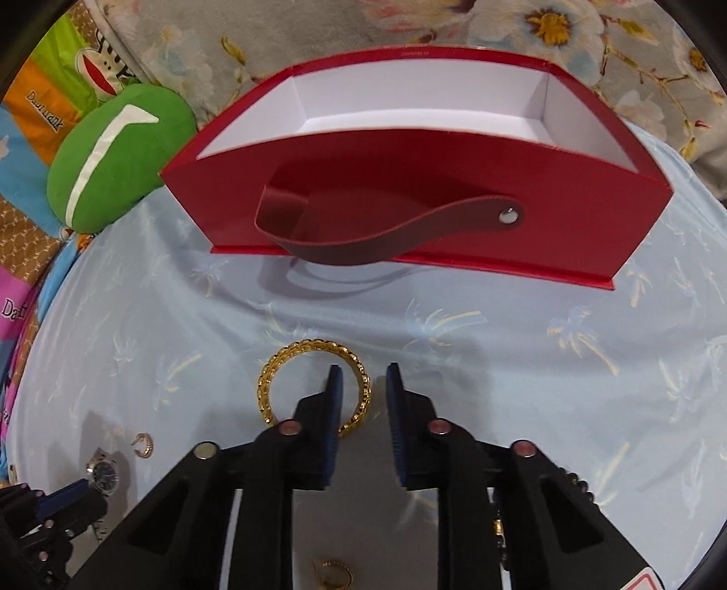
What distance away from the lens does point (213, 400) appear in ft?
0.461

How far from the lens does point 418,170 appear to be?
0.389 ft

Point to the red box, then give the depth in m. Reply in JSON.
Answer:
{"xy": [409, 191], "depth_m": 0.131}

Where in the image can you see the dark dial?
(103, 472)

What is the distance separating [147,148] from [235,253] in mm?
408

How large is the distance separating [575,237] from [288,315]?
0.176m

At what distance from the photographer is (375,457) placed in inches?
4.53

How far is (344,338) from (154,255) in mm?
244

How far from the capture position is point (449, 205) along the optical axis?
0.119 metres

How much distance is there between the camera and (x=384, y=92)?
0.892ft

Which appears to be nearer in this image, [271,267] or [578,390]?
[578,390]

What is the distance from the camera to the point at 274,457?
0.212 ft

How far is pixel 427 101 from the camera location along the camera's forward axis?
27.1 cm

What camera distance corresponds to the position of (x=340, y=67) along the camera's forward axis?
24.8 cm

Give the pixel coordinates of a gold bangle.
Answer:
(314, 386)

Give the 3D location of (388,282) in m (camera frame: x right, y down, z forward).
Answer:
(0.014, -0.014, 0.171)

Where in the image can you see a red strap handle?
[364,236]

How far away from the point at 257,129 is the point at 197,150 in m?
0.091

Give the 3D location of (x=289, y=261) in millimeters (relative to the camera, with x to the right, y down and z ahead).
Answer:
(-54, -32, 196)

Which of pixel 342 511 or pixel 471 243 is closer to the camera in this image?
pixel 342 511

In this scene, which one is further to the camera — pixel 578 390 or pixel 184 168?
pixel 184 168
